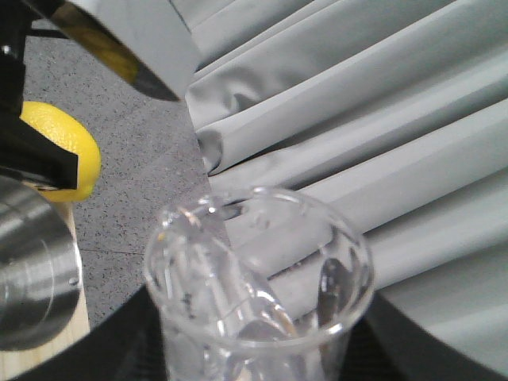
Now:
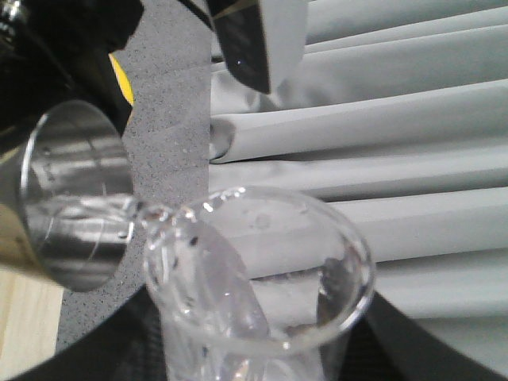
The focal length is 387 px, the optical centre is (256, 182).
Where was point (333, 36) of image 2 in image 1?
[286, 13]
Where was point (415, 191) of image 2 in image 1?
[411, 137]
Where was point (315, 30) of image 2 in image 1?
[267, 14]
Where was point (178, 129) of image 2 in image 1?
[165, 155]
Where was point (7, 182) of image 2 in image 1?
moved
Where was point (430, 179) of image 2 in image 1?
[422, 120]
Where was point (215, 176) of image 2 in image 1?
[217, 187]
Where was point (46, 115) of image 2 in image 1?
moved
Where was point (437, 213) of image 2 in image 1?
[438, 151]
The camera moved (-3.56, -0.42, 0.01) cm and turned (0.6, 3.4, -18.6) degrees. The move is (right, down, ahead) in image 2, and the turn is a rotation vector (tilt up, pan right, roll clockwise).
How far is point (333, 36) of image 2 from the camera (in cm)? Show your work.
Match in image 1: (286, 13)
Lens distortion: small
Corrected for the turn = (286, 13) rotated by (-0.6, -3.4, 18.6) degrees = (314, 33)
Shift in x = 314 − 333 = -19 px
Pixels from centre = 314 − 256 = 58 px
Depth = (focal length × move right − pixels from centre × move ahead) / shift = (387 × (-3.56) − 58 × 0.01) / (-19) = (-1377.72 − 0.58) / (-19) = -1378.3 / (-19) = 72.5 cm
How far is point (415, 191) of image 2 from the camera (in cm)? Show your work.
Match in image 1: (411, 137)
Lens distortion: small
Corrected for the turn = (411, 137) rotated by (-0.6, -3.4, 18.6) degrees = (391, 189)
Shift in x = 391 − 415 = -24 px
Pixels from centre = 391 − 256 = 135 px
Depth = (focal length × move right − pixels from centre × move ahead) / shift = (387 × (-3.56) − 135 × 0.01) / (-24) = (-1377.72 − 1.35) / (-24) = -1379.07 / (-24) = 57.5 cm
